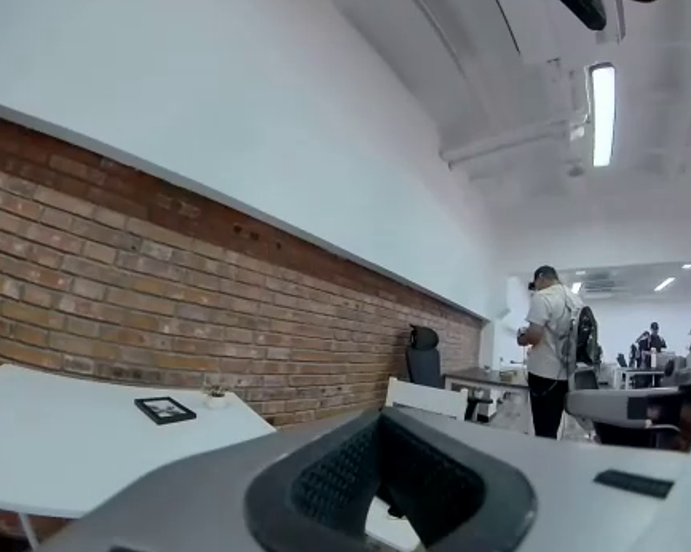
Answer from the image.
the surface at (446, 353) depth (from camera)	2.04 metres
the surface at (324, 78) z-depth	1.06 metres
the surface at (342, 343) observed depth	1.23 metres
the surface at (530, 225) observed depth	2.66 metres
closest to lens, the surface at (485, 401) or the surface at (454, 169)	The surface at (485, 401)
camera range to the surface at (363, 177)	1.22 metres
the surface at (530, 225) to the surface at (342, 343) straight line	3.07 metres
